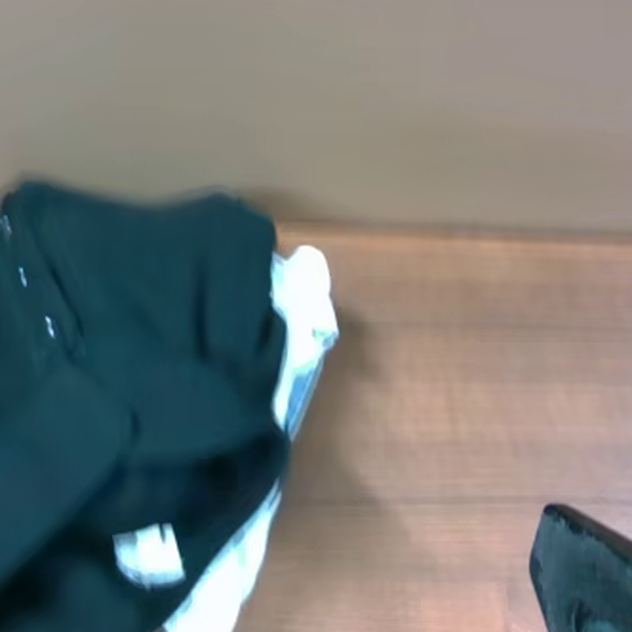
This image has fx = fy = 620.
Should the operator aim the camera further left or right to frame the tiny white tag at (147, 549) in the middle? -> left
Suppose a robot must pull the tiny white tag at (147, 549), not push it, so it lines up with the image centre. Which side of the tiny white tag at (147, 549) should the gripper hold, right or left? -> right
If the gripper is at the image centre, which way, right or left, must it move in the image to get away from the black garment at (96, 324)? -> right
